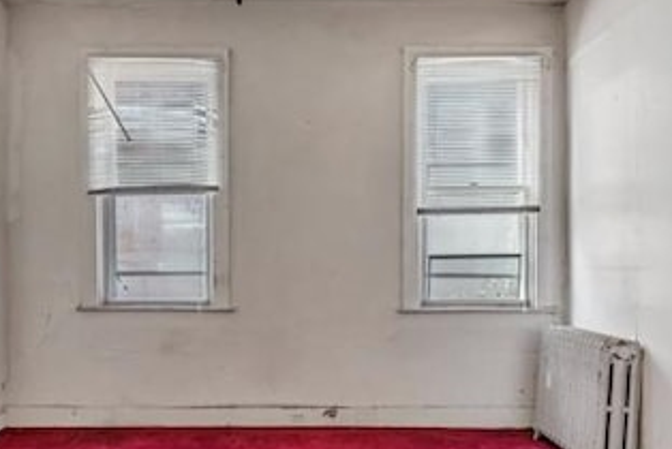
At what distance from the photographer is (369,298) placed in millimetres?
4286

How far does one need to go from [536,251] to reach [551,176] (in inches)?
19.2

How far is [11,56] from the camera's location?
4.25m

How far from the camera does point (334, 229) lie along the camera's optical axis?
4303 mm

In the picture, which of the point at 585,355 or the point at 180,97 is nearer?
the point at 585,355

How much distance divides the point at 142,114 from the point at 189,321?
4.49 ft

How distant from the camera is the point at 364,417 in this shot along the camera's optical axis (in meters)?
4.24

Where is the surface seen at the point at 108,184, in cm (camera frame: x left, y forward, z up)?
(146, 425, 25)

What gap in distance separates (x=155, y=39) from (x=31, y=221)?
4.63 feet

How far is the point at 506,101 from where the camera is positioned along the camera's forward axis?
441 centimetres

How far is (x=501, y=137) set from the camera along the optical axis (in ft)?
14.4

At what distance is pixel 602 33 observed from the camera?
3.80m

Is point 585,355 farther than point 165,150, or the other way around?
point 165,150

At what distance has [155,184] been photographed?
167 inches

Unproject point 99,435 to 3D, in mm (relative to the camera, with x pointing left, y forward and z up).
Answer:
(1460, 4009, -1300)

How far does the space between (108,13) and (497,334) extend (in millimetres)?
3231

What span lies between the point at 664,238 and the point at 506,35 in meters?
1.89

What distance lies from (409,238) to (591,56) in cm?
149

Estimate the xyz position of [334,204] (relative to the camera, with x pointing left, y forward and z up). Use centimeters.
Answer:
(1, 430, 12)

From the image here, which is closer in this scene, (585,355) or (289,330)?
(585,355)

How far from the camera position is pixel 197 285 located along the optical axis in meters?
4.31
